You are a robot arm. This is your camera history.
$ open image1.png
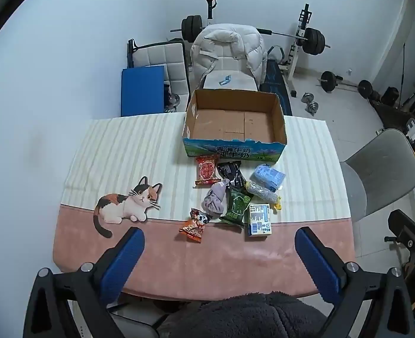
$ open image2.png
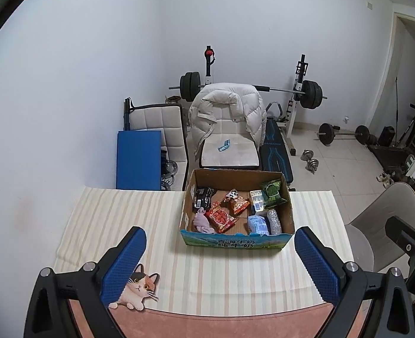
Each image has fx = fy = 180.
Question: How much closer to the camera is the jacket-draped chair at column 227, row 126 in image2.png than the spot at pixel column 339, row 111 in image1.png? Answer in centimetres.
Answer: 24.3 cm.

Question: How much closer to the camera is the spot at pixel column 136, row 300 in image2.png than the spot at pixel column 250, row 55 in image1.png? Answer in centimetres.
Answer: 74.0 cm.

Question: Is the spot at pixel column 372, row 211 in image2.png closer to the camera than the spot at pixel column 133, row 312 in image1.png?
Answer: Yes.

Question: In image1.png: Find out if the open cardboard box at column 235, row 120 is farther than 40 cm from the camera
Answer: Yes.

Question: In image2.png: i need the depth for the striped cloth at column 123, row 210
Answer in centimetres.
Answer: 64.5 cm.

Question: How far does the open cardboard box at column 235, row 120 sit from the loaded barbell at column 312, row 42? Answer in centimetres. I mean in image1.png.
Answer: 147.4 cm.

